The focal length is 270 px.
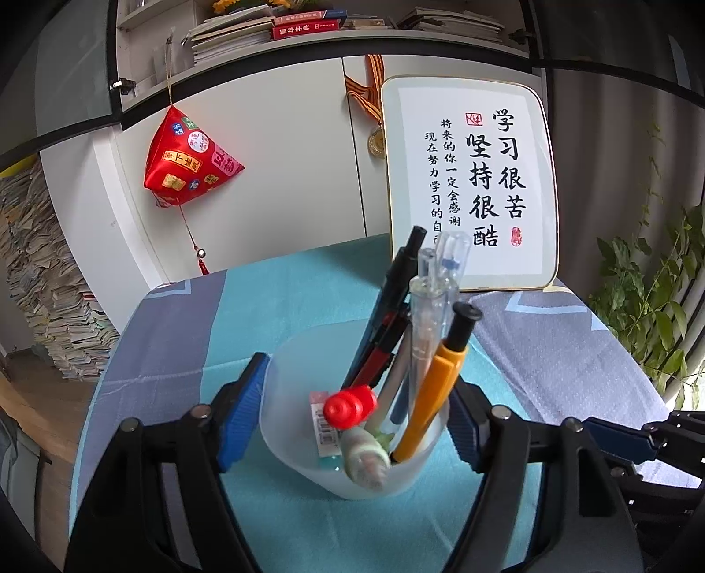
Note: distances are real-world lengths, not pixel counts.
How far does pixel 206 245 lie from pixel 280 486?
55.1cm

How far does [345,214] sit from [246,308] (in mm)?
350

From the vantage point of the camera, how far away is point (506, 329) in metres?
0.218

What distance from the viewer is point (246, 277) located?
0.346 m

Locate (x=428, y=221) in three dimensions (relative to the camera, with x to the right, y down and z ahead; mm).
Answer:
(73, -67, 256)

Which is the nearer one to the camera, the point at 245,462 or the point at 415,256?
the point at 415,256

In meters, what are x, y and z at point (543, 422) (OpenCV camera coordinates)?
(0.138, 0.098, 0.144)

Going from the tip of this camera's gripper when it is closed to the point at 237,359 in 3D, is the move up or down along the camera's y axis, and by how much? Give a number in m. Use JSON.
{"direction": "down", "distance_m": 0.032}

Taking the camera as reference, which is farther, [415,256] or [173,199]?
[173,199]

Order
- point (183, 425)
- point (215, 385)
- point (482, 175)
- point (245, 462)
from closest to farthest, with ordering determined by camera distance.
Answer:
1. point (183, 425)
2. point (245, 462)
3. point (215, 385)
4. point (482, 175)

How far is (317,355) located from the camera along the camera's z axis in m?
0.126

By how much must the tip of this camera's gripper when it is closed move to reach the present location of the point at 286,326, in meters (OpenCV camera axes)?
(-0.067, 0.003, 0.130)

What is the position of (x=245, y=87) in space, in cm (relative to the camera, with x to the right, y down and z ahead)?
(-20.5, -38.0, 37.4)

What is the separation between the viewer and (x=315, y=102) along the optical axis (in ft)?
1.383

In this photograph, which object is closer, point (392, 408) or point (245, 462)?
point (392, 408)

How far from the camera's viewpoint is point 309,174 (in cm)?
50.6

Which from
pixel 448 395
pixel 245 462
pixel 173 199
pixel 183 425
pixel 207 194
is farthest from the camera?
pixel 207 194

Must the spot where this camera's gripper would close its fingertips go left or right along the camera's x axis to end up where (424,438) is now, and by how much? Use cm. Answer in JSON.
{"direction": "right", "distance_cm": 2.6}

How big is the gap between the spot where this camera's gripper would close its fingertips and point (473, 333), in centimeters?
14.0

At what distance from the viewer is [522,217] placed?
0.778 ft

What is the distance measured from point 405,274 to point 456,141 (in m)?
0.219

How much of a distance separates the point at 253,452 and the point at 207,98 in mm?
567

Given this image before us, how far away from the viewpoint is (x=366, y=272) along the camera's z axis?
31.8 cm

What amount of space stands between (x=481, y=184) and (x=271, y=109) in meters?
0.409

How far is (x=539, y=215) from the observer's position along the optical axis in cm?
23.2

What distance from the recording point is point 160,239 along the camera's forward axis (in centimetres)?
51.2

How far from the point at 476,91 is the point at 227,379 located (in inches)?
15.07
